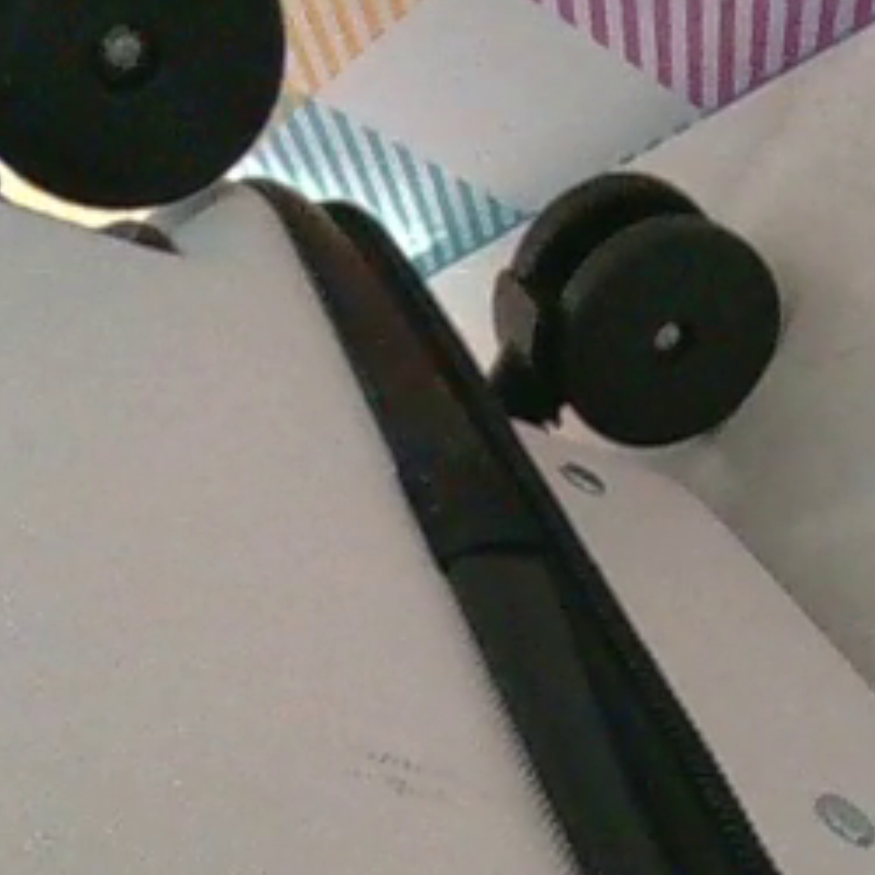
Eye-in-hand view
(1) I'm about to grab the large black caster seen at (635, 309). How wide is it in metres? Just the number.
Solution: 0.068
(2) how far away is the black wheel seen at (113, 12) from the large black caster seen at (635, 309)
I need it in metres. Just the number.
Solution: 0.139
